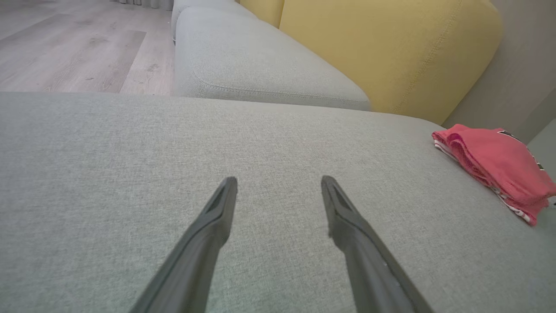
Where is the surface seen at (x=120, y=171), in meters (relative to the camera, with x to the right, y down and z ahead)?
(-0.125, 0.005, 0.166)

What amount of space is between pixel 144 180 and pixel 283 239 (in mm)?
117

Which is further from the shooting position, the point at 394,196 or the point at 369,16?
the point at 369,16

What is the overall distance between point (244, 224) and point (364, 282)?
0.350 feet

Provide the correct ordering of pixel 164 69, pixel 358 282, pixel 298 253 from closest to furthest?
pixel 358 282 < pixel 298 253 < pixel 164 69

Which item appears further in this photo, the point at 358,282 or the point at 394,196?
the point at 394,196

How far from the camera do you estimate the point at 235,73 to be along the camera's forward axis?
0.497 metres

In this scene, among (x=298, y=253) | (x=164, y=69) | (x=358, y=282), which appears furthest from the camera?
(x=164, y=69)

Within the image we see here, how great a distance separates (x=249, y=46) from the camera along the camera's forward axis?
0.643 m

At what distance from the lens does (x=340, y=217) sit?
3.17 inches

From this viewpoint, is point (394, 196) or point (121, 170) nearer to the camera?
point (121, 170)

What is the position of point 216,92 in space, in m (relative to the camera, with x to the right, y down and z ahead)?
(-0.134, -0.161, 0.462)

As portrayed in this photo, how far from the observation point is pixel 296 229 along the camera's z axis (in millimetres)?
164

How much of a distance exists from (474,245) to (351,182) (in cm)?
13.8

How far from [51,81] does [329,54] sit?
1.245 metres

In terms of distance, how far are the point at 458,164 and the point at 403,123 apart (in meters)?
0.138

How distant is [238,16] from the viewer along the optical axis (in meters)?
1.078

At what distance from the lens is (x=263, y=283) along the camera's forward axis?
131mm

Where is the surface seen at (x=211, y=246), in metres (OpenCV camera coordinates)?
(-0.022, 0.027, 0.071)

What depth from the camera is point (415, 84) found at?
615 millimetres

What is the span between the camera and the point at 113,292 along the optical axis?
0.356 ft

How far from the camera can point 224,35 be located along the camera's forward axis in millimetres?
695

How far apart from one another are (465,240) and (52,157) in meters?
0.382
